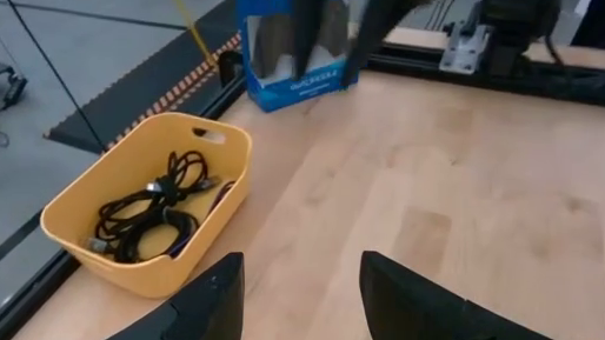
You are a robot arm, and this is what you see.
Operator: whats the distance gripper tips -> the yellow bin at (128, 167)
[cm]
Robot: 37.6 cm
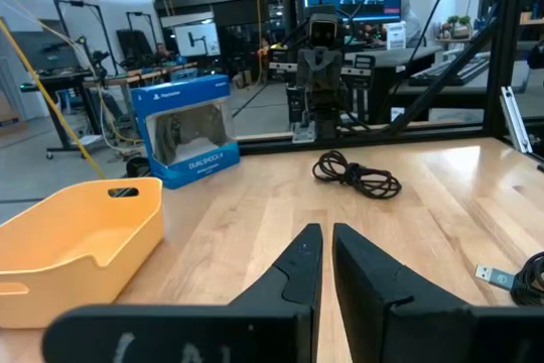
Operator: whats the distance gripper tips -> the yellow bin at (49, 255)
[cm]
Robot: 43.2 cm
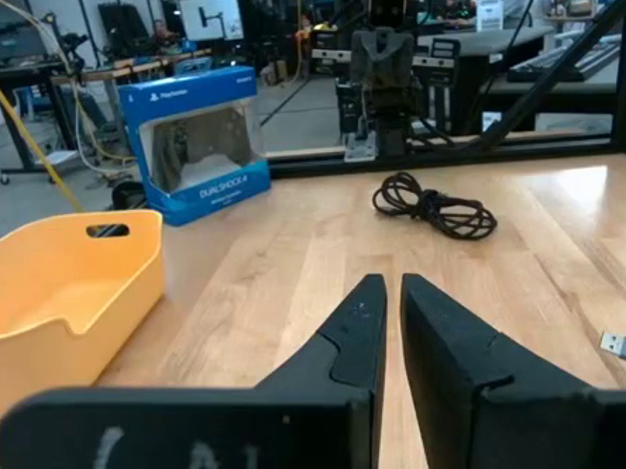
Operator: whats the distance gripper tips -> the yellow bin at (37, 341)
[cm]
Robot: 27.3 cm
